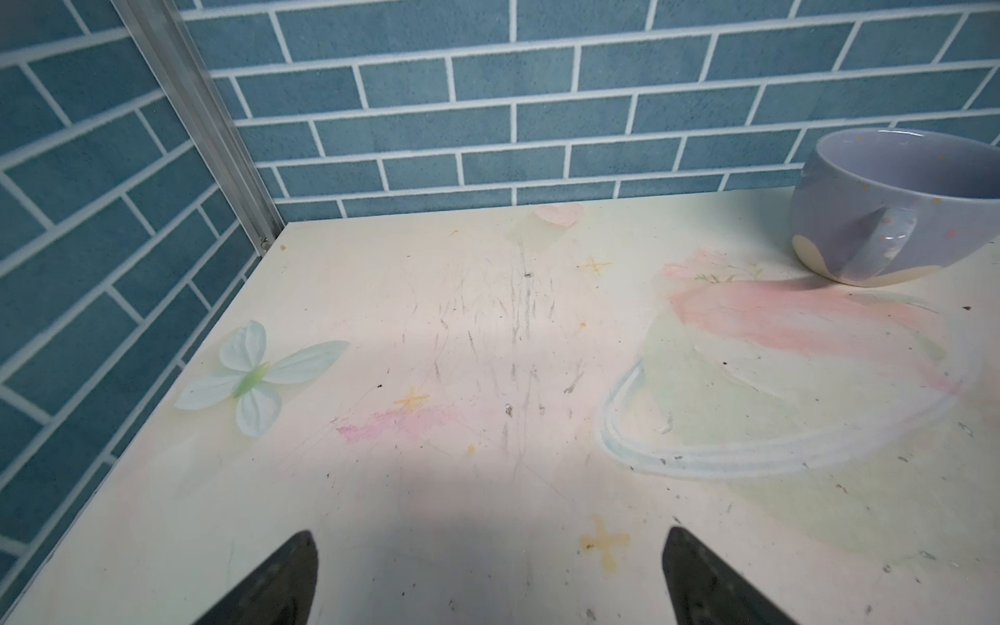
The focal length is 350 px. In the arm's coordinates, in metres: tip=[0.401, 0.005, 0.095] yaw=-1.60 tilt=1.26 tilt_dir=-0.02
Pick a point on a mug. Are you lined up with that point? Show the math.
Mug: at (897, 191)
Spot straight below the gripper: (492, 616)
Gap right in the image ≈ 0.257 m
Gap up in the image ≈ 0.181 m
Image right, in the arm's axes = (cos(yaw), sin(yaw)) = (cos(-1.60), sin(-1.60)) = (-0.029, -1.000)
Image up, in the arm's axes = (-sin(yaw), cos(yaw)) = (1.000, -0.029)
Move = gap right × image right + gap up × image up = 0.257 × (-0.029, -1.000) + 0.181 × (1.000, -0.029) = (0.174, -0.262) m
Goal = tip + move = (0.401, 0.005) + (0.174, -0.262) = (0.575, -0.257) m
Length of the move = √(0.174² + (-0.262)²) = 0.315 m
Lined up (within 0.02 m)? 0.315 ≥ 0.02, so no
